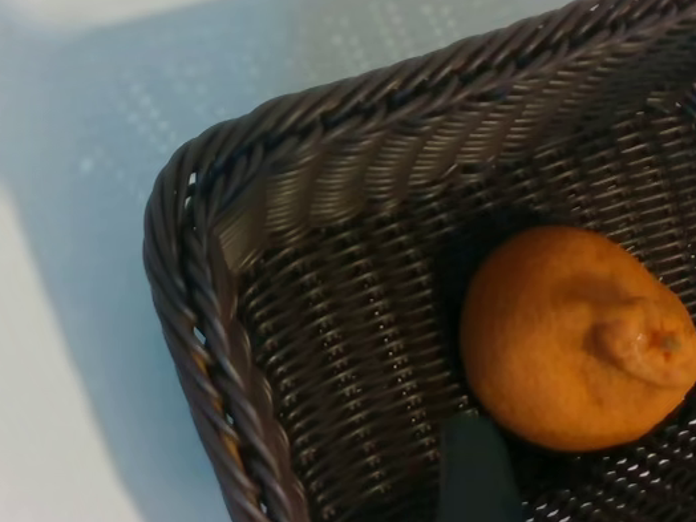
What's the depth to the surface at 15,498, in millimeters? I'd say 297 millimeters.
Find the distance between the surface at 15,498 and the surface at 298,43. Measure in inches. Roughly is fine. Best guess: 10 inches.
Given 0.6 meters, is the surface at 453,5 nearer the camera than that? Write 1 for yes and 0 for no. 1
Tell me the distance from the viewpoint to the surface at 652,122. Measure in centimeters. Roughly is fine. The camera is 39 centimeters from the surface at 652,122.
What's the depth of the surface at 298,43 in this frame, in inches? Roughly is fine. Looks like 14 inches.
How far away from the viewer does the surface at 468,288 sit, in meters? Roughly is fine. 0.35 meters or so.
